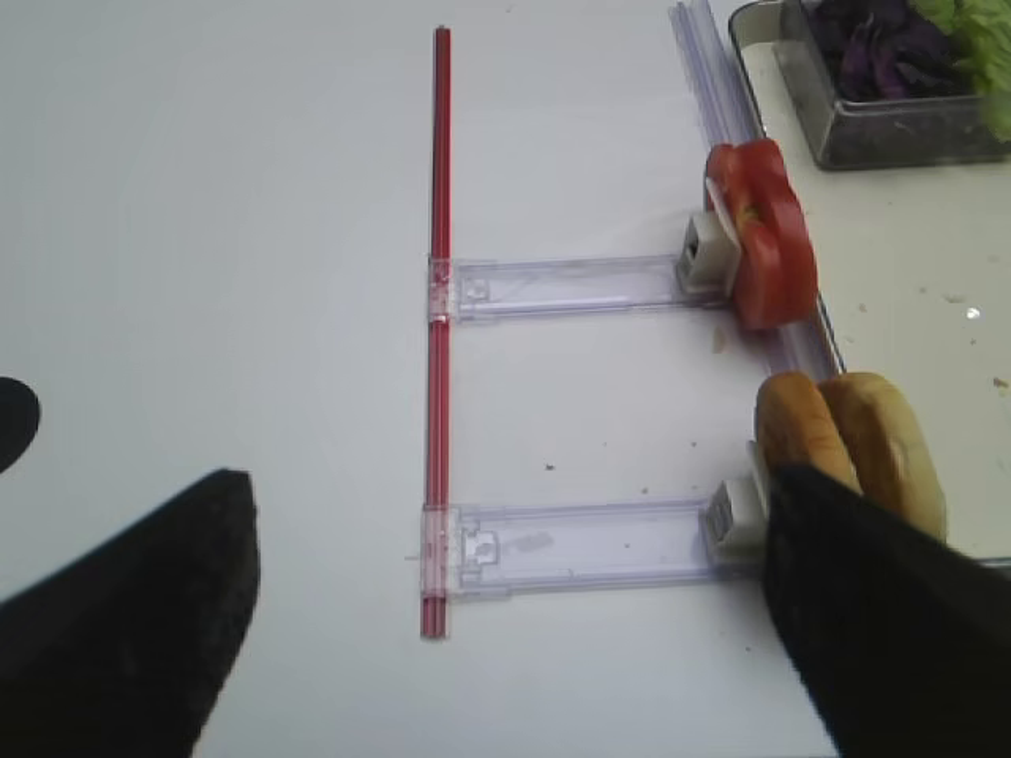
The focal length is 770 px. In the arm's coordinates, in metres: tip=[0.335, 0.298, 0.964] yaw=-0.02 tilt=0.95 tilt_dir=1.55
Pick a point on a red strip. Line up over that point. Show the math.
Red strip: pixel (436, 477)
Spot straight below the gripper: (508, 715)
Gap right in the image ≈ -0.032 m
Gap up in the image ≈ 0.097 m
Image right, in the arm's axes = (cos(yaw), sin(yaw)) = (cos(-0.02), sin(-0.02)) = (1.000, -0.020)
Image up, in the arm's axes = (-sin(yaw), cos(yaw)) = (0.020, 1.000)
Move = gap right × image right + gap up × image up = -0.032 × (1.000, -0.020) + 0.097 × (0.020, 1.000) = (-0.030, 0.098) m
Target = tip + move = (0.335, 0.298) + (-0.030, 0.098) = (0.305, 0.396) m
Length of the move = √((-0.030)² + 0.098²) = 0.102 m
Lined up before moving (within 0.02 m)? 0.102 ≥ 0.02, so no
